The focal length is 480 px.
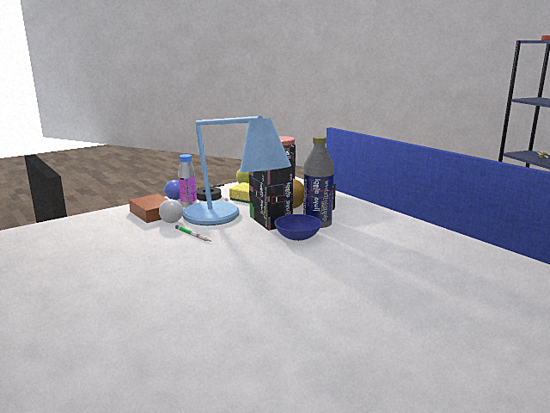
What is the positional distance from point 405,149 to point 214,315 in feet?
2.82

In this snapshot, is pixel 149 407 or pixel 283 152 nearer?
pixel 149 407

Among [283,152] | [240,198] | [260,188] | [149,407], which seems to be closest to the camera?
[149,407]

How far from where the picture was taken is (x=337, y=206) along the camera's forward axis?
1252 millimetres

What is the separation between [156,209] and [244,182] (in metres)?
0.29

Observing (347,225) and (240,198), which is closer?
(347,225)

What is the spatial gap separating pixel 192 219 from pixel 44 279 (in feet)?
1.16

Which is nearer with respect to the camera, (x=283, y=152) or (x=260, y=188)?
(x=283, y=152)

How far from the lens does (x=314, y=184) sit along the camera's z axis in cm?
108.1

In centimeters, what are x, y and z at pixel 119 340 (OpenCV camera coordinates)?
(-22.9, 19.6, 70.5)

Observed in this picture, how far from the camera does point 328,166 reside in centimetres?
107.2

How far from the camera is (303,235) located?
3.331 feet

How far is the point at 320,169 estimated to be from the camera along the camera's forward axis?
1.07 meters

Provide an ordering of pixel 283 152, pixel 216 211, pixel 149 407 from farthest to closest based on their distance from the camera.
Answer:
pixel 216 211 → pixel 283 152 → pixel 149 407

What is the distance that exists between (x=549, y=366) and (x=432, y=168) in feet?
2.51

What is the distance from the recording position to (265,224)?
1.10 meters

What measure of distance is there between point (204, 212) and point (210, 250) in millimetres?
184

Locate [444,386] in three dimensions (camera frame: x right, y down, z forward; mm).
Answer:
(215, 228, 608)

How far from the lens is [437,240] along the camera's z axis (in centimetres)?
104.3

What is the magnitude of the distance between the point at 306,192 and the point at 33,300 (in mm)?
592

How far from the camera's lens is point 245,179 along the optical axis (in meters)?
1.38

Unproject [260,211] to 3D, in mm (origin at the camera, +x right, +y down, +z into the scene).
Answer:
(-33, 11, 1120)

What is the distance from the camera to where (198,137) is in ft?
3.83
